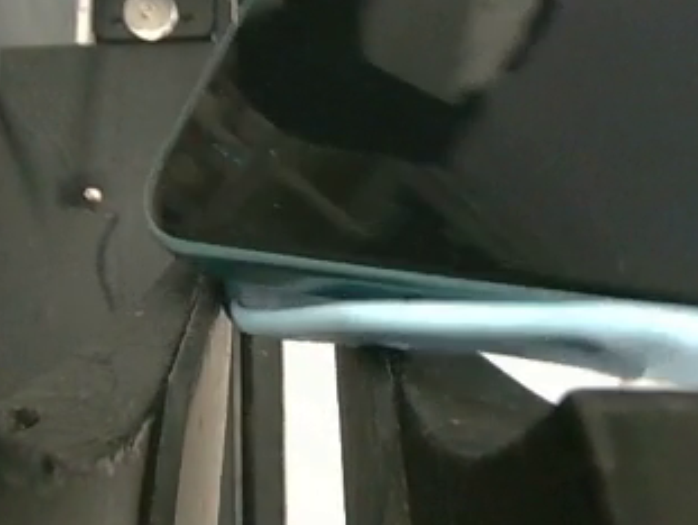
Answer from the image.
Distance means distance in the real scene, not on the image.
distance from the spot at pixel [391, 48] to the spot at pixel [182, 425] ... 5 cm
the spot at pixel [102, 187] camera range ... 47 cm
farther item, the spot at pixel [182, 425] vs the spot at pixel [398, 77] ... The spot at pixel [398, 77]
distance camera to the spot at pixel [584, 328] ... 9 cm
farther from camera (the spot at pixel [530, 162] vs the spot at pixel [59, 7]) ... The spot at pixel [59, 7]
